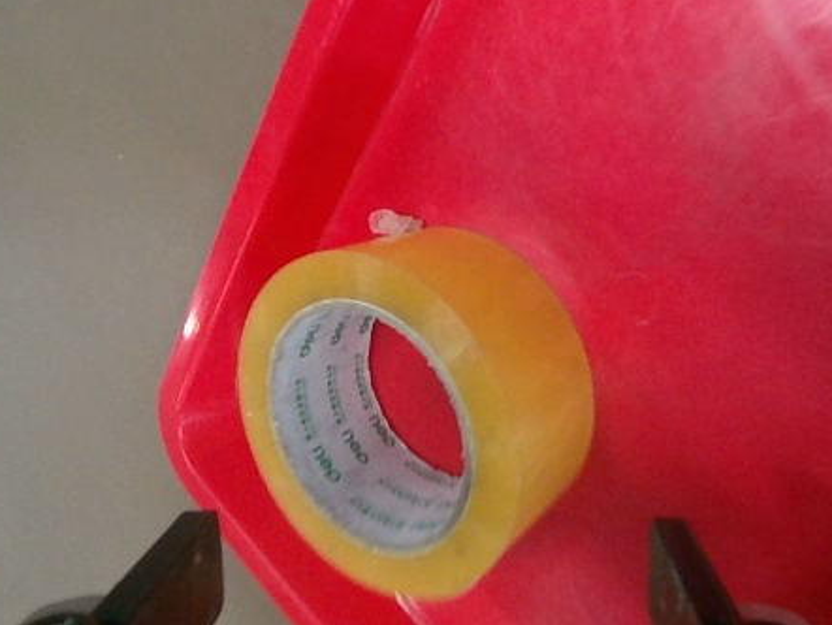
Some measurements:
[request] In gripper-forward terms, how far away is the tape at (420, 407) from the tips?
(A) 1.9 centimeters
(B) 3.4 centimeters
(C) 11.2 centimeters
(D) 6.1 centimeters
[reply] (C) 11.2 centimeters
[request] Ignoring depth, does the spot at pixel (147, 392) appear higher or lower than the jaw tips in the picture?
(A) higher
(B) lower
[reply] (A) higher
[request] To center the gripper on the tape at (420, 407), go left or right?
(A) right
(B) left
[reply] (B) left
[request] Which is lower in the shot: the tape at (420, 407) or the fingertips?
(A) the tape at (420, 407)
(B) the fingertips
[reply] (B) the fingertips
